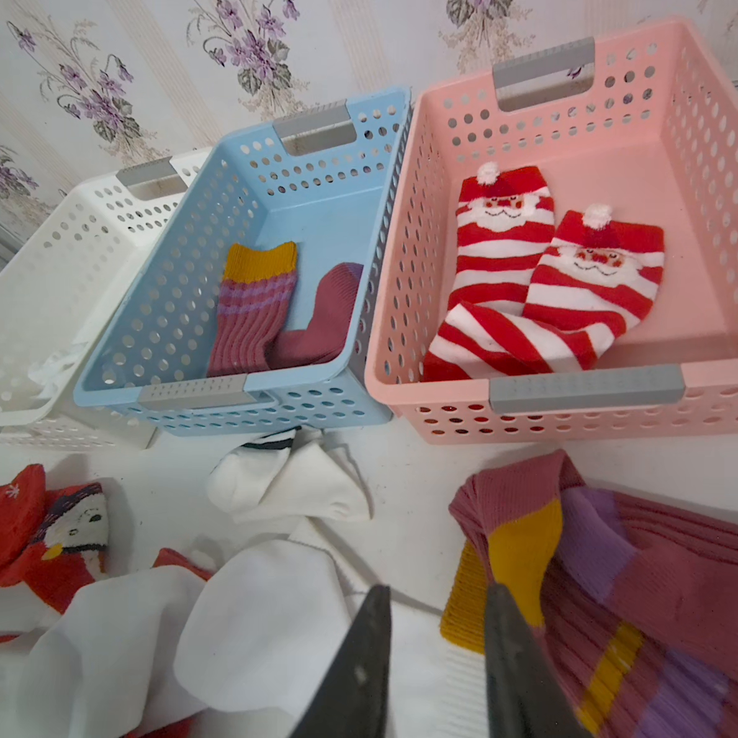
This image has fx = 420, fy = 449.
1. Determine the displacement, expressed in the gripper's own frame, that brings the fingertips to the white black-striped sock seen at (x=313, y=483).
left by 78 mm, down by 95 mm and forward by 149 mm
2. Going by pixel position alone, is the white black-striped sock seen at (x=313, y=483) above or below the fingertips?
above
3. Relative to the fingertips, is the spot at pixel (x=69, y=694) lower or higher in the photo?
lower
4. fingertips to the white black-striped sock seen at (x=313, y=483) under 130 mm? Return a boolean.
false
